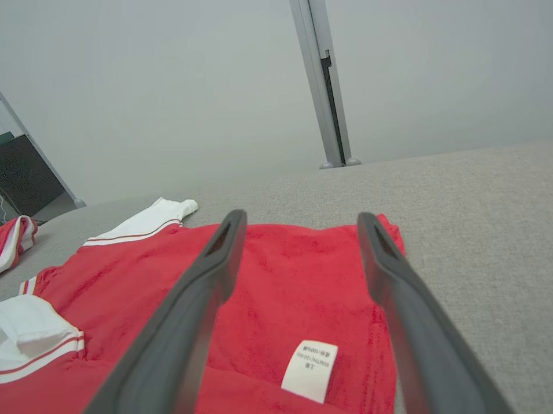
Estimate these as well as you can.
Which is nearest the camera out of the surface at 396,183 and the surface at 8,273?

the surface at 396,183

What's the depth of the surface at 441,290 in this frame?

7.5 inches

Can you tell how far the surface at 422,74 is from the camera?

21.3 inches

Do you think the surface at 322,347 or the surface at 445,186 is closer to the camera?

the surface at 322,347

What's the spatial distance between the surface at 441,290 and the surface at 396,183?

6.4 inches

